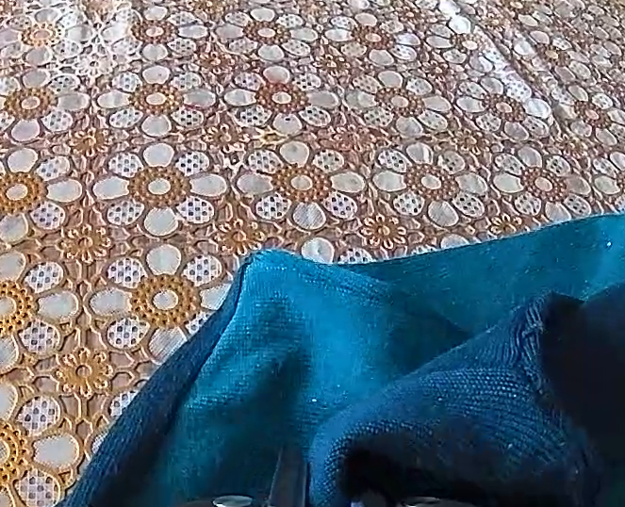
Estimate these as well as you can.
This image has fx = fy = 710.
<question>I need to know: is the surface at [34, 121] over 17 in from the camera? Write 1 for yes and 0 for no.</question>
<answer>0</answer>
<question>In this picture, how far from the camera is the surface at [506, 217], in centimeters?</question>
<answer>Approx. 24.9 cm.</answer>
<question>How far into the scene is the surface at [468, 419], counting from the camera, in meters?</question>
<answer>Approx. 0.128 m.</answer>
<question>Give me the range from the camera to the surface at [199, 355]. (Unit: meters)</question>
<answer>Approx. 0.176 m.</answer>
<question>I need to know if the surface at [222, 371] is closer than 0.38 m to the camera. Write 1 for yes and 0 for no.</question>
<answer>1</answer>
